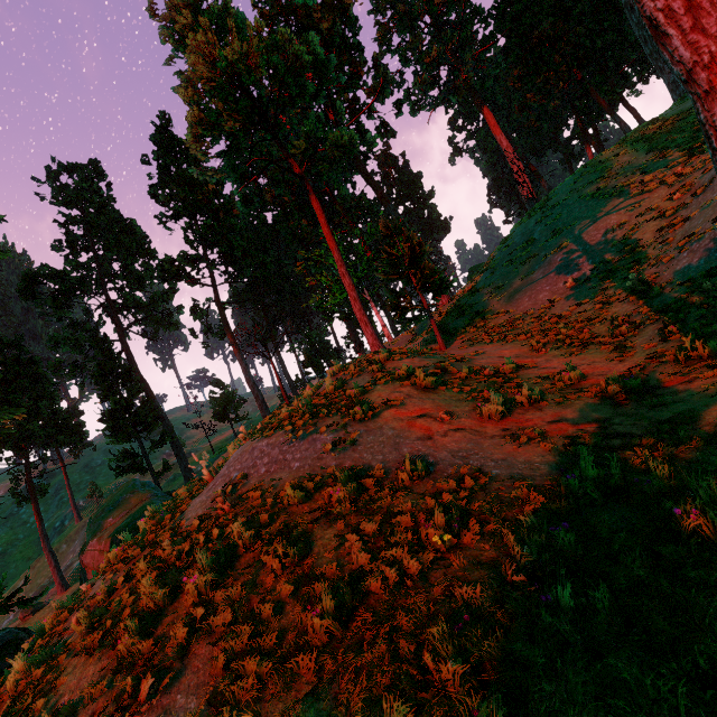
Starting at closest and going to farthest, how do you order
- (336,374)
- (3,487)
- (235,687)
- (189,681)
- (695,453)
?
1. (235,687)
2. (189,681)
3. (695,453)
4. (336,374)
5. (3,487)

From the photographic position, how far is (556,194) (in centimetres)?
2083

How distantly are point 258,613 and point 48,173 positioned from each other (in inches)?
1891

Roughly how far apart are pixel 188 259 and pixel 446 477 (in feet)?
115

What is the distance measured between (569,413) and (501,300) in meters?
12.2

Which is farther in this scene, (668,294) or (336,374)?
(336,374)

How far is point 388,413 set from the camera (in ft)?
25.6

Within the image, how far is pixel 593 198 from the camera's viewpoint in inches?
697

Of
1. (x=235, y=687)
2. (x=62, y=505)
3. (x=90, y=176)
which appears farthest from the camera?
(x=62, y=505)

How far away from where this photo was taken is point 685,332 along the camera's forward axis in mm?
8211

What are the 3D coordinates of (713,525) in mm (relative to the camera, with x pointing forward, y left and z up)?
(3045, -3012, -1423)

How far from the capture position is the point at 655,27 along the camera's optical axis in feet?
12.4

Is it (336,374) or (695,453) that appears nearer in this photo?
(695,453)

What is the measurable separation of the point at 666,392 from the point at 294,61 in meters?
19.3

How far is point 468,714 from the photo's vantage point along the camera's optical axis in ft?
7.80

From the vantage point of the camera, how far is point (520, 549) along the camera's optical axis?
3.76 meters

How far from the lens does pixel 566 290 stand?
15.1m

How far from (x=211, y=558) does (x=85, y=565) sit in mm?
16604

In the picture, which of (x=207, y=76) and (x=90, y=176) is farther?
(x=90, y=176)

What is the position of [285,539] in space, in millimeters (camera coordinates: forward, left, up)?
(5199, 1064, -2624)

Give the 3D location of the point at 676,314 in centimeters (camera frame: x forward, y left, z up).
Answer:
(911, -807, 112)

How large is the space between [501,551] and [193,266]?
1426 inches

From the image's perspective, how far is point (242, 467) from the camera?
816cm
